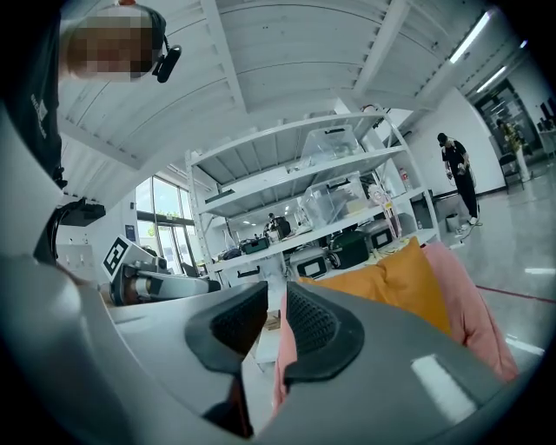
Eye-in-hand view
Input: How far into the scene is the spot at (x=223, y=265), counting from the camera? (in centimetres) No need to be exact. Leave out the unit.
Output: 82
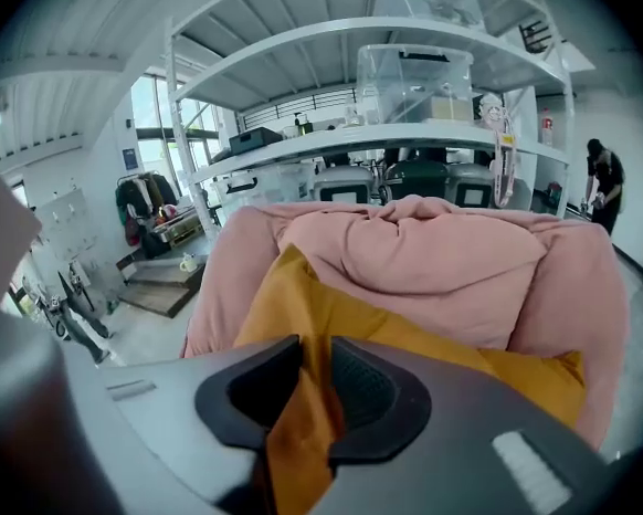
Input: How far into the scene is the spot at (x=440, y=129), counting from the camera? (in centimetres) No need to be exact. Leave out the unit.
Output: 42
